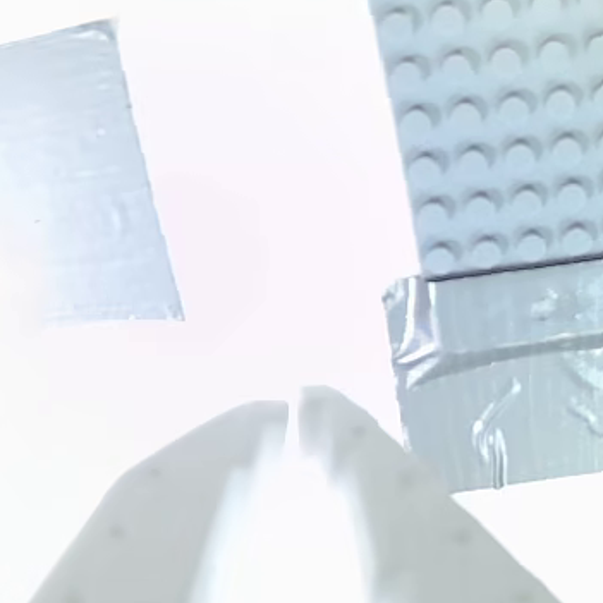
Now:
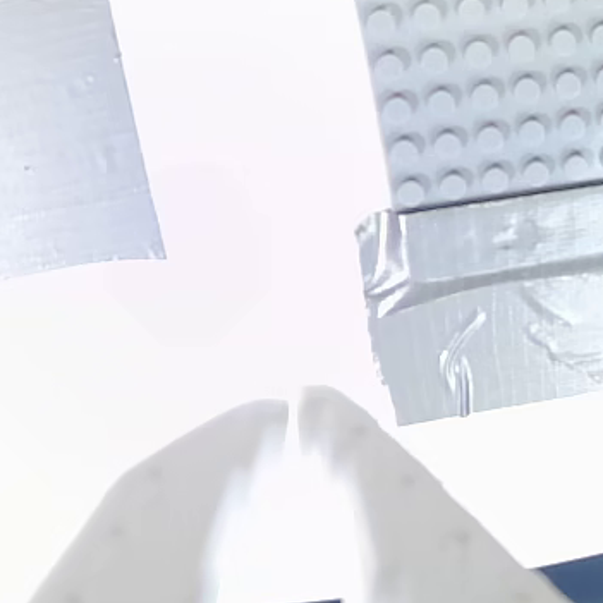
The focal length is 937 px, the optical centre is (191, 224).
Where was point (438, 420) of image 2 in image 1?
[471, 491]
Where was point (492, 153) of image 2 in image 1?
[528, 218]
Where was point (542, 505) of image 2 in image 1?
[575, 579]
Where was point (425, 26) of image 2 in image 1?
[455, 80]
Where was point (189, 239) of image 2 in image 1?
[207, 301]
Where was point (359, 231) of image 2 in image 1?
[387, 297]
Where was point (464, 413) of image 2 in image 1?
[498, 484]
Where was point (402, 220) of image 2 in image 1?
[432, 288]
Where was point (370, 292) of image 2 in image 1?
[398, 361]
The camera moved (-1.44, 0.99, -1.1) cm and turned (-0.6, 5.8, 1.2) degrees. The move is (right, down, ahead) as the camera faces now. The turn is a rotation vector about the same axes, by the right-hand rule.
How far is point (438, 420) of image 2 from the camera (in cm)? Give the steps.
Same point in image 1: (471, 491)
Lens distortion: too large to triangulate
Estimated depth ≈ 19.7 cm
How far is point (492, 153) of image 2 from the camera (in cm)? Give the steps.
Same point in image 1: (528, 218)
Lens distortion: too large to triangulate
Estimated depth ≈ 16.9 cm
